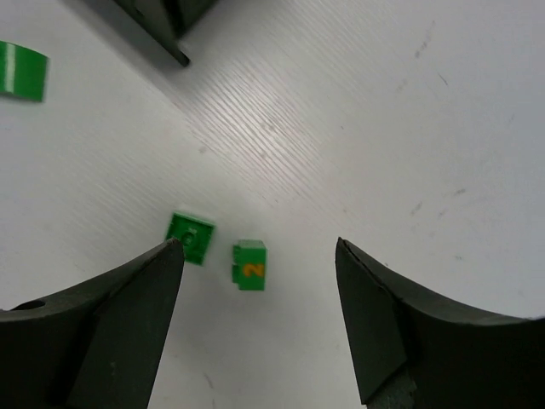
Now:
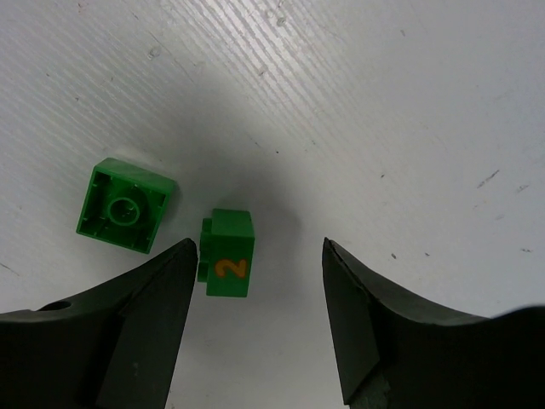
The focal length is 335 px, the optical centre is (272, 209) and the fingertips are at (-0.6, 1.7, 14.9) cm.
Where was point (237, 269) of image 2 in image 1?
[256, 271]
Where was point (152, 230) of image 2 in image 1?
[205, 250]
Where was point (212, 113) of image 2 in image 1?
[236, 181]
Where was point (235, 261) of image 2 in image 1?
[255, 265]
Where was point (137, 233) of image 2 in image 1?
[195, 252]
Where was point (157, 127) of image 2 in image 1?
[204, 192]
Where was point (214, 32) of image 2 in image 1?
[235, 137]
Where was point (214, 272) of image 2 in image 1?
[243, 273]
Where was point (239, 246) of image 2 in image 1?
[257, 254]
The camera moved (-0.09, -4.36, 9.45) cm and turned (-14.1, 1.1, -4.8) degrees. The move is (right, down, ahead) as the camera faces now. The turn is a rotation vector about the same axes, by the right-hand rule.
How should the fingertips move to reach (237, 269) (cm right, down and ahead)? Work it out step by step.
Match in image 1: (256, 271)
Lens distortion: small
Without the rotation = (256, 271) rotated by (14.1, -1.1, 4.8) degrees = (248, 186)
Shift in y = 186 − 269 = -83 px
Pixels from centre = 186 − 209 = -23 px
Depth = (focal length × move down − pixels from centre × move ahead) / shift = (335 × (-4.36) − (-23) × 9.45) / (-83) = (-1460.6 − (-217.35)) / (-83) = -1243.25 / (-83) = 15.0 cm
Right of the camera = (x − centre x) × depth / focal length = (237 − 272) × 15.0 / 335 = -1.6 cm
Down from the camera = (y − centre y) × depth / focal length = (269 − 209) × 15.0 / 335 = 2.7 cm
From the fingertips = (right, down, depth) − fingertips = (-1.6, 2.7, 15.0) − (-0.6, 1.7, 14.9) = (-1.0, 1.0, 0.1) cm
Between the fingers? yes
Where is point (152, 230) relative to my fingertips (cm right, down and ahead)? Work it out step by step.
Match in image 1: (205, 250)
Lens distortion: small
Without the rotation = (205, 250) rotated by (14.1, -1.1, 4.8) degrees = (198, 161)
Shift in y = 161 − 230 = -69 px
Pixels from centre = 161 − 209 = -48 px
Depth = (focal length × move down − pixels from centre × move ahead) / shift = (335 × (-4.36) − (-48) × 9.45) / (-69) = (-1460.6 − (-453.6)) / (-69) = -1007 / (-69) = 14.6 cm
Right of the camera = (x − centre x) × depth / focal length = (152 − 272) × 14.6 / 335 = -5.2 cm
Down from the camera = (y − centre y) × depth / focal length = (230 − 209) × 14.6 / 335 = 0.9 cm
From the fingertips = (right, down, depth) − fingertips = (-5.2, 0.9, 14.6) − (-0.6, 1.7, 14.9) = (-4.6, -0.8, -0.3) cm
Between the fingers? maybe
